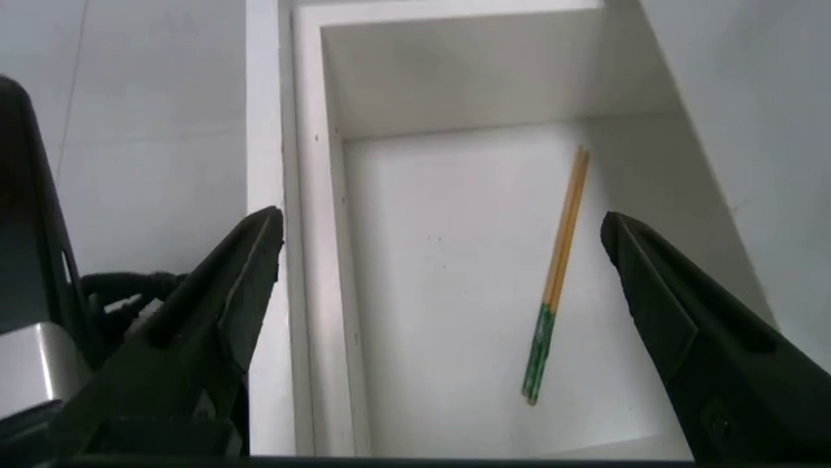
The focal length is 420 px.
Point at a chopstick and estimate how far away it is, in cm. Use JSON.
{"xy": [540, 345], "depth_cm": 34.9}
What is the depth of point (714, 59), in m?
0.188
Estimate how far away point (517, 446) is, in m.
0.324
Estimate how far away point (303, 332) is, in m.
0.209
